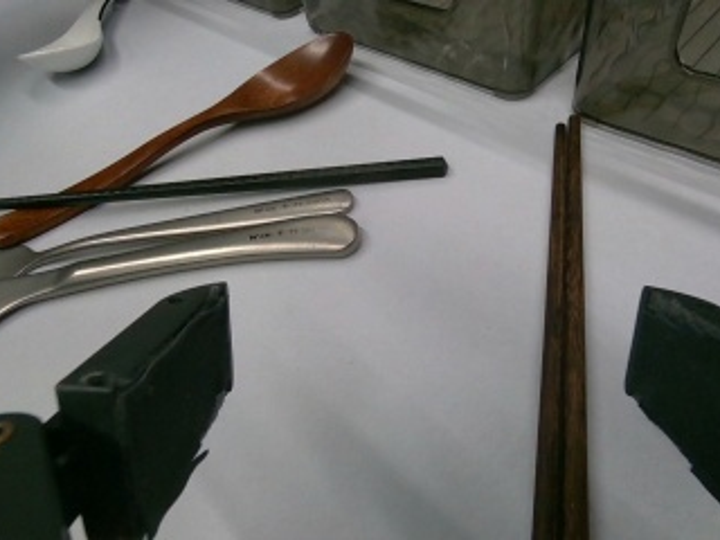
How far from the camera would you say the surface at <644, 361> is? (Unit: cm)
8 cm.
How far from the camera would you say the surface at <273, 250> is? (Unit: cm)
18 cm.
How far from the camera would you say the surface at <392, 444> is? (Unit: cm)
13 cm.
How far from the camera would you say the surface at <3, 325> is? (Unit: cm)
18 cm.
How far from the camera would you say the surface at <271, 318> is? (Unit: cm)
16 cm.
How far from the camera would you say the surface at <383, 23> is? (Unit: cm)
24 cm.
